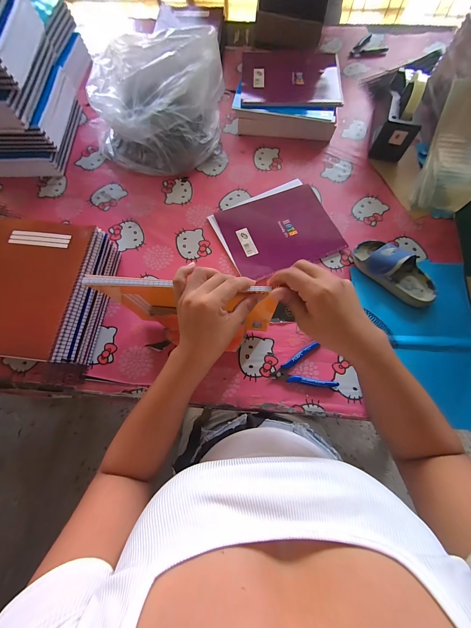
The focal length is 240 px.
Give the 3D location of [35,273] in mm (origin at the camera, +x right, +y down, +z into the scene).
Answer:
(-367, -75, 446)

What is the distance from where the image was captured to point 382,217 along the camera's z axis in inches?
22.57

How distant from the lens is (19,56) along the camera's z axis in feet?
1.519

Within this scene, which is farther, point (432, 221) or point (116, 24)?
point (116, 24)

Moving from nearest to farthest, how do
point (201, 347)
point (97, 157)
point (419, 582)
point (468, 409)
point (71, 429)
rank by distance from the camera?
point (419, 582), point (201, 347), point (468, 409), point (97, 157), point (71, 429)

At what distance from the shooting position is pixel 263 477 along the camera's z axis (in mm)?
212

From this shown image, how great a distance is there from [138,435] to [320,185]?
0.652 m

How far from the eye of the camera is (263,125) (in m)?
0.640

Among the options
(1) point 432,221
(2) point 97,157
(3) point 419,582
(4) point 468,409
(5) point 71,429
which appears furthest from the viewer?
(5) point 71,429

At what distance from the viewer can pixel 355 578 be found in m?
0.152

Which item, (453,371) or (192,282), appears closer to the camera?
(192,282)

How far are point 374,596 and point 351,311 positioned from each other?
0.667 feet

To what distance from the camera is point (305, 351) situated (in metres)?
0.464

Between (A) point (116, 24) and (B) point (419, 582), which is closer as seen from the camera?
(B) point (419, 582)

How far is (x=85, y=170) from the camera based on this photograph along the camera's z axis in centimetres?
63.5

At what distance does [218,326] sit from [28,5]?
0.771 meters

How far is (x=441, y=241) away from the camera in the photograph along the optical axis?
54.1cm

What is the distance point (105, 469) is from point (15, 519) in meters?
1.443

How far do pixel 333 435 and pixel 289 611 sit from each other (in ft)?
4.122

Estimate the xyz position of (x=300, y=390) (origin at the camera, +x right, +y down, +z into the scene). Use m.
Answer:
(0.121, 0.143, 0.453)

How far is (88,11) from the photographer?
3.978 ft

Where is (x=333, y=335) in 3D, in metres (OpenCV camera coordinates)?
(0.101, 0.023, 0.251)

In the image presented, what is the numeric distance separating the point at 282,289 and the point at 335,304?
0.189 feet
